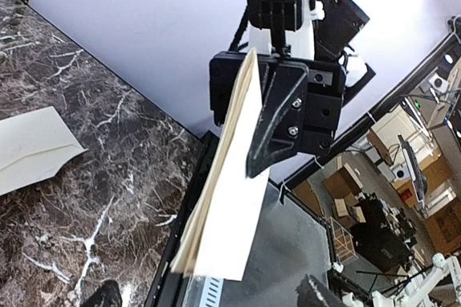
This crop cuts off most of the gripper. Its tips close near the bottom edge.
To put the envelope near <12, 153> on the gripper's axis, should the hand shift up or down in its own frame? down
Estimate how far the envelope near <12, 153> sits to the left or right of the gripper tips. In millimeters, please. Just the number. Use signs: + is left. 297
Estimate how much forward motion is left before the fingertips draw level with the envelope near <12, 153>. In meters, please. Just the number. 0.253
